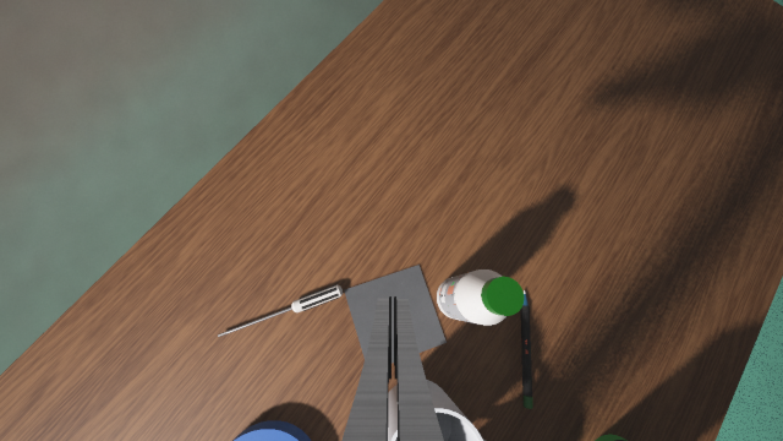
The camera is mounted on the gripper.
The gap from the gripper tips to the pen is around 0.322 m.
The tile is at a depth of 0.387 m.
The tile lies to the gripper's right.
To center on the screwdriver, the arm must translate left.
The axial distance from the jaws to the screwdriver is 0.210 m.
Pointing the fingers straight at the point at (348, 331) calls for a shift of 0.051 m to the left and 0.177 m down.
The side-to-side move that centers the gripper on the bottle at (480, 297) is 0.072 m to the right.
